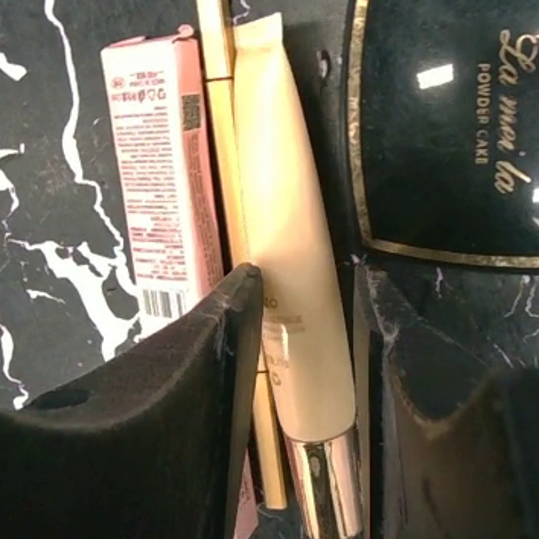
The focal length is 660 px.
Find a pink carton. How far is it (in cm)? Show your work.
Location: (157, 178)
Edge pixels: (120, 181), (209, 168)
Span in the image = √((209 - 120)² + (181 - 168)²) = 90 px
True span ≈ 2.1 cm
Distance = focal length · true span / span in the image = 660 · 2.1 / 90 = 15.4 cm
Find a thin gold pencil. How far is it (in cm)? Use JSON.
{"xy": [215, 26], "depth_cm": 15.3}
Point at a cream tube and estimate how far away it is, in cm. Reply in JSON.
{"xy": [287, 178], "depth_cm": 14.6}
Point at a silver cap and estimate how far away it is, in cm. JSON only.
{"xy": [325, 491], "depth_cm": 15.7}
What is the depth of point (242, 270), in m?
0.140
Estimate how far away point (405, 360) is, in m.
0.088
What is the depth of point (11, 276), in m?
0.184
